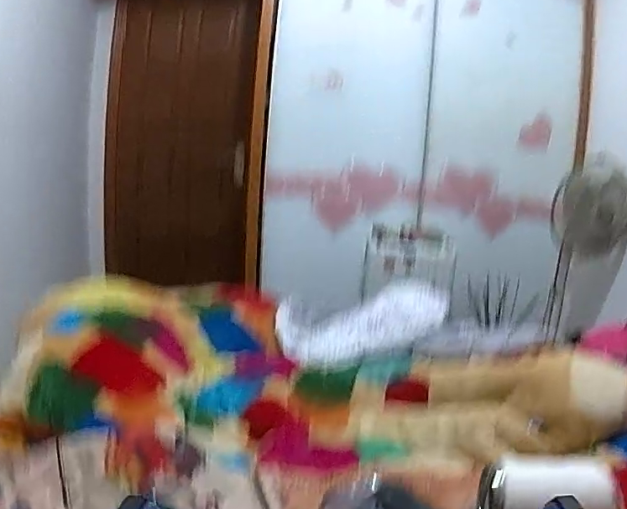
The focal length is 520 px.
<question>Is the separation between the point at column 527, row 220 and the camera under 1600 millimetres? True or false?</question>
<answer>False</answer>
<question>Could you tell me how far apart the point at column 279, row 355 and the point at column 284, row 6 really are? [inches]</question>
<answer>66.9</answer>
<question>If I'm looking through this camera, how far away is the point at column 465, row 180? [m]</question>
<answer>2.314</answer>
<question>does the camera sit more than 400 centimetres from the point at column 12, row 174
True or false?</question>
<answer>False</answer>
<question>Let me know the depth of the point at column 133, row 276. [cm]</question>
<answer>299.1</answer>
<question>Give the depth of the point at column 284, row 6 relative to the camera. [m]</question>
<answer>2.163</answer>
